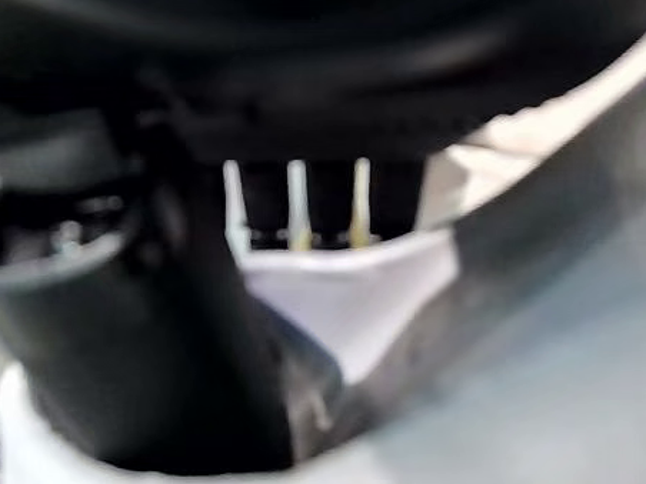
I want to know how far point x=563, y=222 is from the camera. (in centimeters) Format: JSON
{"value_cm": 11.9}
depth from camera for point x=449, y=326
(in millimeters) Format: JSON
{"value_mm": 110}
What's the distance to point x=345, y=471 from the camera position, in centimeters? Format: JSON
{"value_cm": 7.1}
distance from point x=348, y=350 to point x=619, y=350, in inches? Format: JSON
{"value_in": 2.4}
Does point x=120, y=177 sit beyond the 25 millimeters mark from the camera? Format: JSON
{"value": true}
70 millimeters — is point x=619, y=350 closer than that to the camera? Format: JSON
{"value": false}
